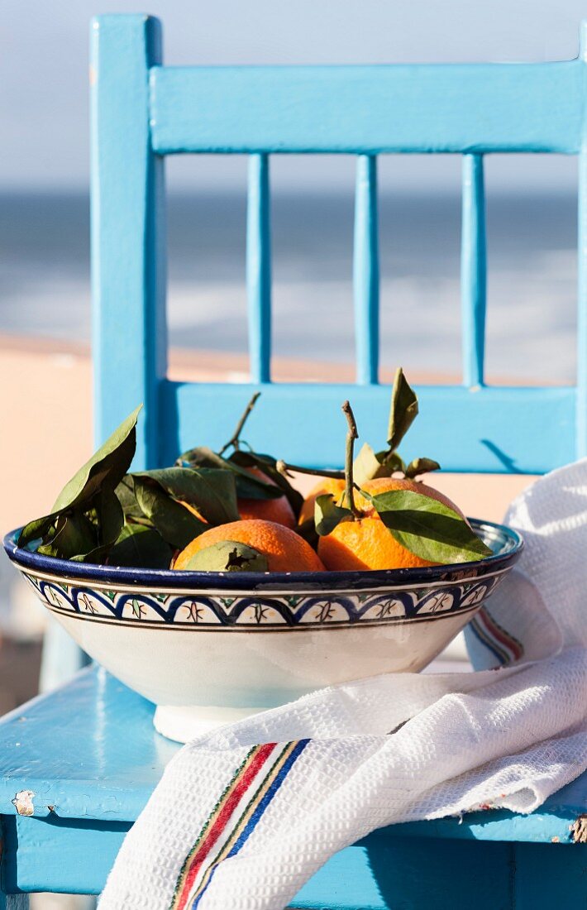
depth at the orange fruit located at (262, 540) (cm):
77.0
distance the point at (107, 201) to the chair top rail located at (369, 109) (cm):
19.4
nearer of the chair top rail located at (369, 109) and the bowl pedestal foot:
bowl pedestal foot
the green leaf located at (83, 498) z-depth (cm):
79.5
